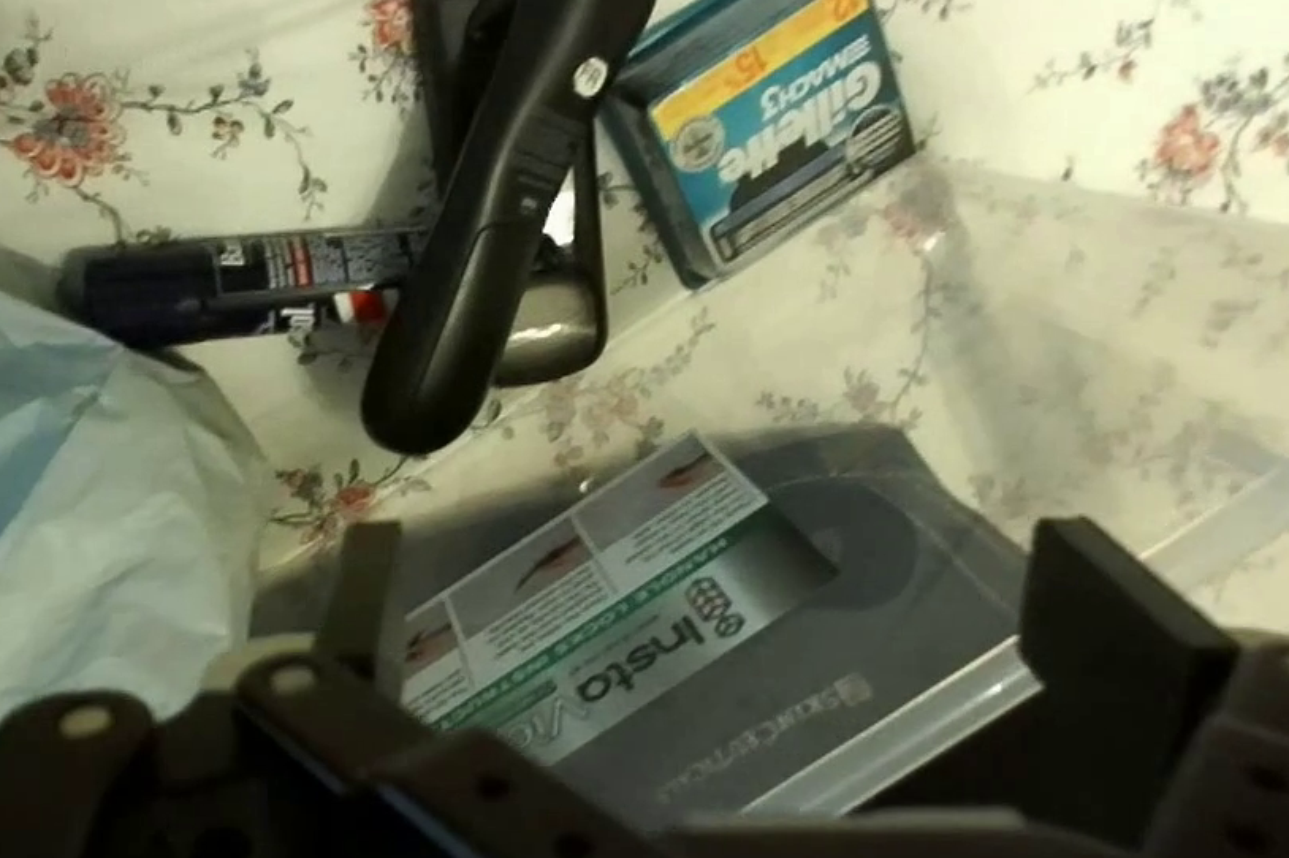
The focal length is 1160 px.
1. Which way would a fan aimed from the dark tube at the remote push the air, right or left as seen by the camera?
right
2. The arm must reach the remote, starting from the pack; which direction across the image is that, left or right?
left
3. If the dark tube were pushed directly toward the centre of the photo, which way would it move in the image, left or right?
right
